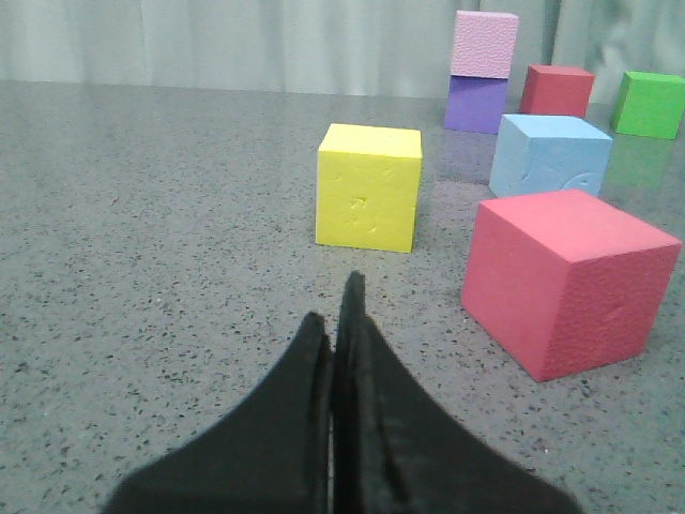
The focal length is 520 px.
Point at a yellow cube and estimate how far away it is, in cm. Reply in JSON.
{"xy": [369, 187], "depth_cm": 30.7}
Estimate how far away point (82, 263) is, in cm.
29.4
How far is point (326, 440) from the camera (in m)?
0.095
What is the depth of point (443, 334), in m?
0.250
